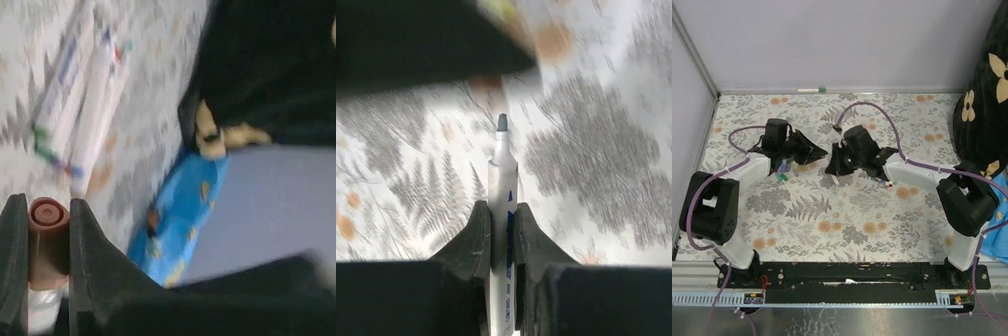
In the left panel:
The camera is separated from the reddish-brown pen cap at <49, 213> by 12.2 centimeters.
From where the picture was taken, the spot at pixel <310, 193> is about 81.2 centimeters away.
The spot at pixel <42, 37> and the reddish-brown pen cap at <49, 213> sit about 19.6 centimeters from each other.
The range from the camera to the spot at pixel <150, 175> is 62.2 centimeters.
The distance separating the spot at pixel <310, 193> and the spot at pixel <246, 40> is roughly 32.8 centimeters.
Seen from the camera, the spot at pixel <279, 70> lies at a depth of 57.4 centimeters.
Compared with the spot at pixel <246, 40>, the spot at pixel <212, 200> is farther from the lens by 14.2 centimeters.
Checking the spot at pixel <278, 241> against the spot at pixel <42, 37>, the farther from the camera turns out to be the spot at pixel <278, 241>.
